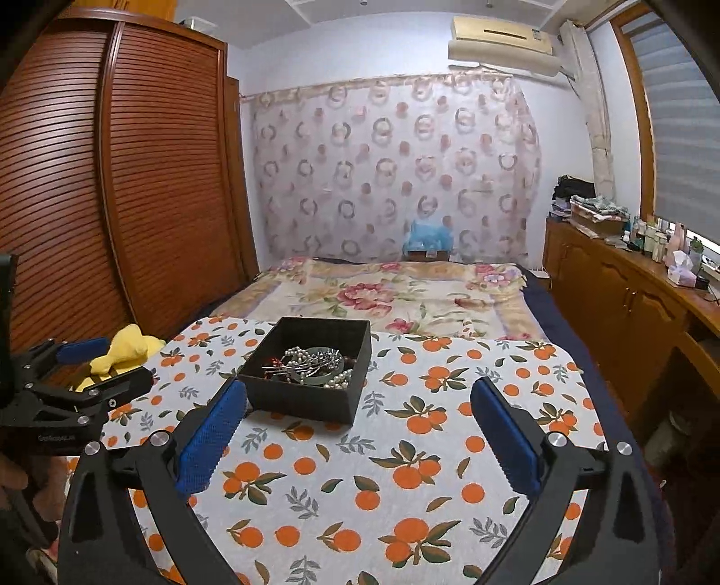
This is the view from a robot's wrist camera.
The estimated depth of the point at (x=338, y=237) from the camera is 2.24m.
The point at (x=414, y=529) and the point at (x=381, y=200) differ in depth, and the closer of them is the point at (x=414, y=529).
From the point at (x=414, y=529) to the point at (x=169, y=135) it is 1.35m.
